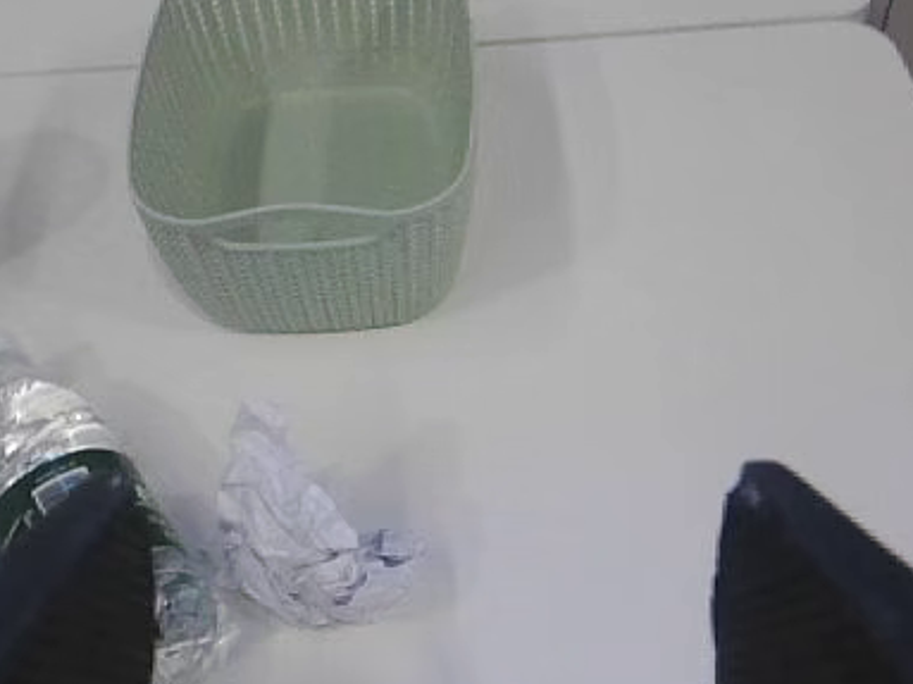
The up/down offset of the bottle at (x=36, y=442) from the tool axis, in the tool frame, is 18.0 centimeters down.
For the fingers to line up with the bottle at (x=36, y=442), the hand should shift 14.5 centimeters left.
